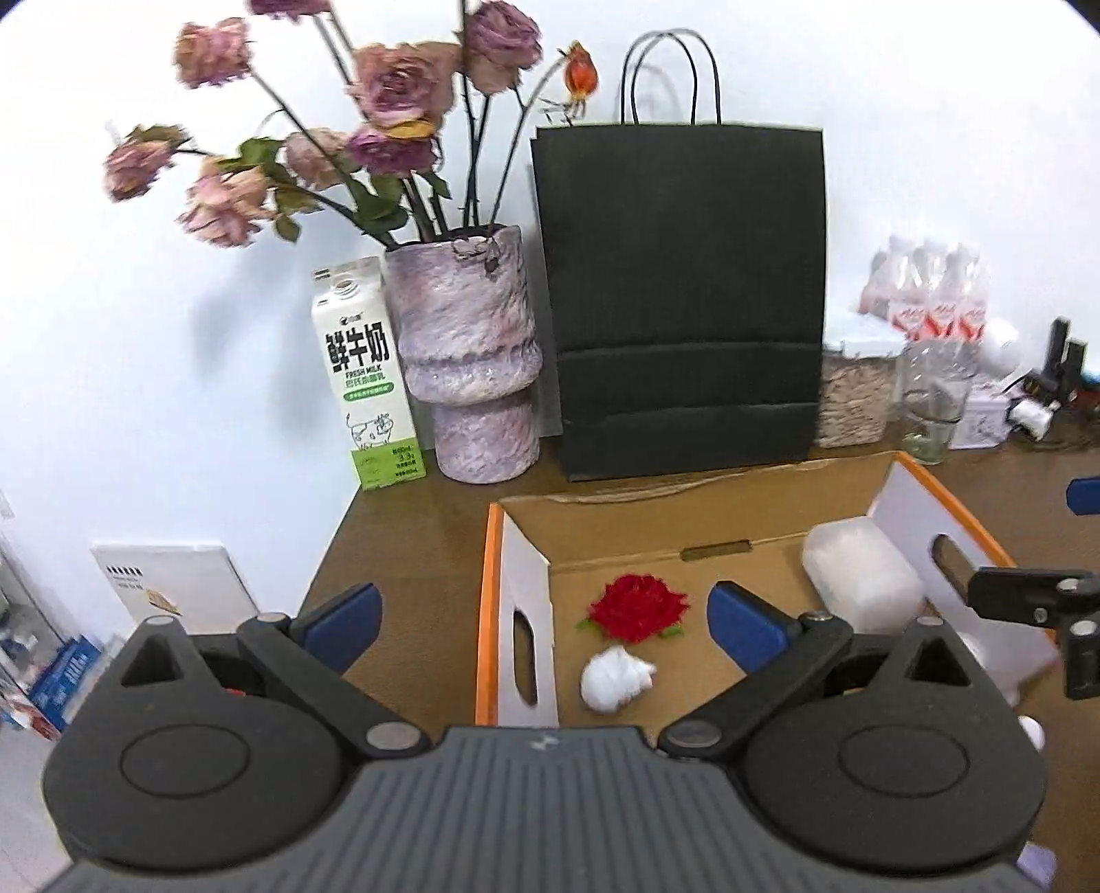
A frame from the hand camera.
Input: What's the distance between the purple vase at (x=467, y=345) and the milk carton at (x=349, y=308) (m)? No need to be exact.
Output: Measured point to point, the purple vase at (x=467, y=345) and the milk carton at (x=349, y=308) are 0.13 m apart.
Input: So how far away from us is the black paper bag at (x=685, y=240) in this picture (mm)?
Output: The black paper bag at (x=685, y=240) has a depth from the camera of 403 mm.
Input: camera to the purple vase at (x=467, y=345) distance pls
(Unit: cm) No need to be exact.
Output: The purple vase at (x=467, y=345) has a depth from the camera of 43 cm.
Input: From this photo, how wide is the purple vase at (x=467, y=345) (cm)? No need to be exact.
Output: The physical width of the purple vase at (x=467, y=345) comes out to 13 cm.
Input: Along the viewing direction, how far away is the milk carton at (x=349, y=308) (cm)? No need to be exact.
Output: Seen from the camera, the milk carton at (x=349, y=308) lies at a depth of 45 cm.
